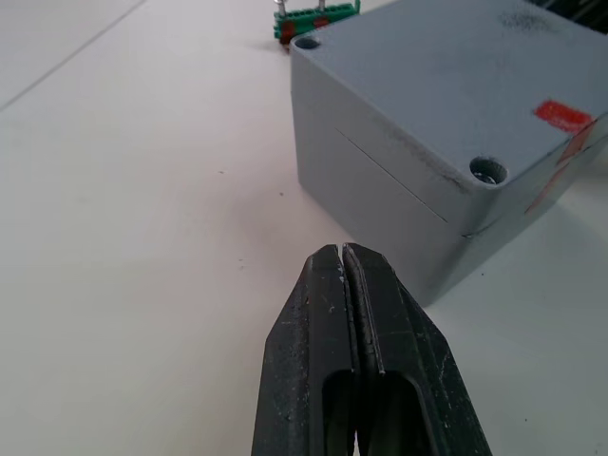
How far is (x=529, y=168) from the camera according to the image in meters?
0.081

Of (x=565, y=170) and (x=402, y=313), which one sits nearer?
(x=402, y=313)

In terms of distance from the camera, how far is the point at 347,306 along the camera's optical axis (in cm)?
7.0

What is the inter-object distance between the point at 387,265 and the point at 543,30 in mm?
92

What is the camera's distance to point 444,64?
0.338ft

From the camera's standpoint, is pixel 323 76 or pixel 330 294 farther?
pixel 323 76

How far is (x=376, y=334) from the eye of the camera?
6.2 centimetres

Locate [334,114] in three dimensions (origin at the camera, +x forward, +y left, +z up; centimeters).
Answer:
(10.7, -0.9, 3.2)

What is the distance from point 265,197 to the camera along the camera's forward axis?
15.1 cm

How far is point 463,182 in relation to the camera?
80 mm

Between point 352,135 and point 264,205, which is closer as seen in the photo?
point 352,135

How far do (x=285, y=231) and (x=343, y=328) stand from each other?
7.9 cm

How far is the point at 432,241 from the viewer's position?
0.099 m

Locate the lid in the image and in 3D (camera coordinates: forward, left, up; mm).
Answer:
(447, 85), at (97, -37, 36)

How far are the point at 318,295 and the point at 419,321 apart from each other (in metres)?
0.019

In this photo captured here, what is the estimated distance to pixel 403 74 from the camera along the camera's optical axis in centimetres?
10.0

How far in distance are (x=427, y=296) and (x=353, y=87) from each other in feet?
0.219

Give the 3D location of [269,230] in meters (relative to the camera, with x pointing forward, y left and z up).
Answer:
(0.141, 0.013, -0.002)
